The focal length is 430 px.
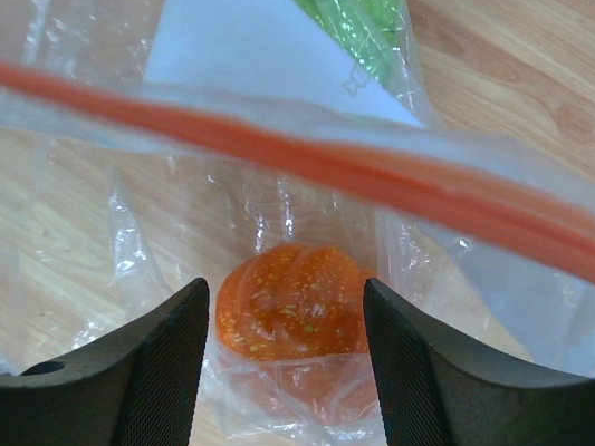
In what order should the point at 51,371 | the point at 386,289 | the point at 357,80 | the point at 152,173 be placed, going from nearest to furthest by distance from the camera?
the point at 51,371 → the point at 386,289 → the point at 357,80 → the point at 152,173

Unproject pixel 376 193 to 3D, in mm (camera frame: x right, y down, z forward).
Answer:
(38, -14, 208)

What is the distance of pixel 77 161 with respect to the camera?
22.2 centimetres

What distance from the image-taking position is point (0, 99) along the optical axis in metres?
0.222

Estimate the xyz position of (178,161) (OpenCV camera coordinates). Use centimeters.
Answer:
(-6.0, -3.1, 21.8)

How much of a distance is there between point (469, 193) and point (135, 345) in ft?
0.537

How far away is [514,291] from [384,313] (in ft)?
0.400

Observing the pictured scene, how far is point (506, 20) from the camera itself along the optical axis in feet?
0.652

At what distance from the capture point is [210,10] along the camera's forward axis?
0.202 m

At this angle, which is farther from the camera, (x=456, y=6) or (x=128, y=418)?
(x=456, y=6)

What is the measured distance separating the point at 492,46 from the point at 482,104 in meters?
0.026

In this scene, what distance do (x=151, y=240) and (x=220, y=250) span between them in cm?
3.7

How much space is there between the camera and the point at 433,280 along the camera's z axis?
0.701 ft

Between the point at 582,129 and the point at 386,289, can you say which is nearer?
the point at 386,289

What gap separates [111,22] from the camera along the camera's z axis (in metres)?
0.213

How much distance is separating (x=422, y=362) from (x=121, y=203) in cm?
18.3

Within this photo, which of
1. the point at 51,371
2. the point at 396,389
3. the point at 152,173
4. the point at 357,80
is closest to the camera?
the point at 51,371

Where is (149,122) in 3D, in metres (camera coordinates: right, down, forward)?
(-0.074, -0.050, 0.215)

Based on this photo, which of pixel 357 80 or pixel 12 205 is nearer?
pixel 357 80

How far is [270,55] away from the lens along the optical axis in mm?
201

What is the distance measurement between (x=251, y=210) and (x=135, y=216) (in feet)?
0.201

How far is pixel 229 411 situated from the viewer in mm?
230

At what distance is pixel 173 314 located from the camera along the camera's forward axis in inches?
4.27
